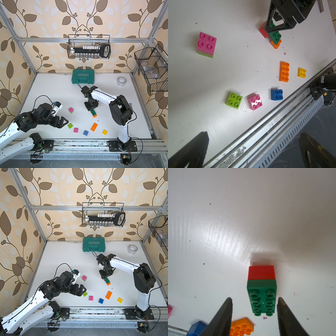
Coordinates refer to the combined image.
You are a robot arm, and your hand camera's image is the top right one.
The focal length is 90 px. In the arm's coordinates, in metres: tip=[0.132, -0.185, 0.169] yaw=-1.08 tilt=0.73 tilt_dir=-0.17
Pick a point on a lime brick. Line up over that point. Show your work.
Lime brick: pixel (234, 100)
Going straight down, the gripper lands at: (223, 110)
Offset right in the picture ≈ 0.022 m
Offset up in the picture ≈ 0.024 m
Picture right, in the arm's axes = (cos(yaw), sin(yaw)) = (cos(-1.08), sin(-1.08)) = (0.471, -0.882)
Picture up, in the arm's axes = (-sin(yaw), cos(yaw)) = (0.882, 0.471)
Move = offset right * picture right + offset up * picture up = 0.022 * (0.471, -0.882) + 0.024 * (0.882, 0.471) = (0.032, -0.008) m
Goal = tip + move = (0.132, -0.185) + (0.032, -0.008) = (0.164, -0.193) m
Length of the move = sqrt(0.032^2 + (-0.008)^2) = 0.033 m
Lined up to begin with (within 0.02 m)? 0.033 >= 0.02, so no
